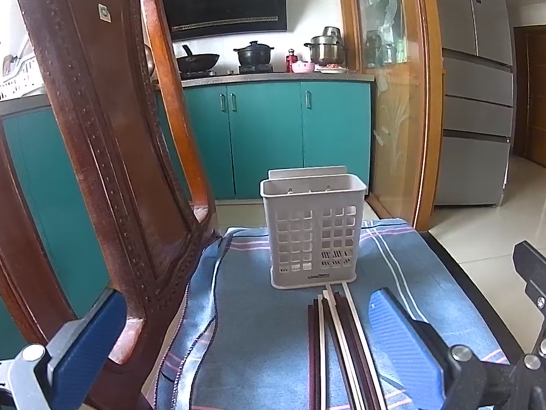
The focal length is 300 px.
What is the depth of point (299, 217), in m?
0.360
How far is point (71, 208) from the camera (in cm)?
80.6
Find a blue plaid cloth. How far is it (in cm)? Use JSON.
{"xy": [260, 360], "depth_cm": 28.0}
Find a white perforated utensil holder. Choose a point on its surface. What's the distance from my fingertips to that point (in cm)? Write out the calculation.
Where the fingertips would meet: pixel (245, 289), depth ≈ 13.1 cm
White perforated utensil holder: pixel (313, 231), depth ≈ 36.8 cm
Ahead = object depth - fingertip depth = 36.8 - 13.1 = 23.7 cm
Right of the fingertips ≈ 8.6 cm
Down from the fingertips ≈ -1.0 cm
Distance = √(ahead² + right² + down²) = √(23.7² + 8.6² + (-1.0)²) = 25.2 cm
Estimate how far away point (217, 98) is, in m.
1.521
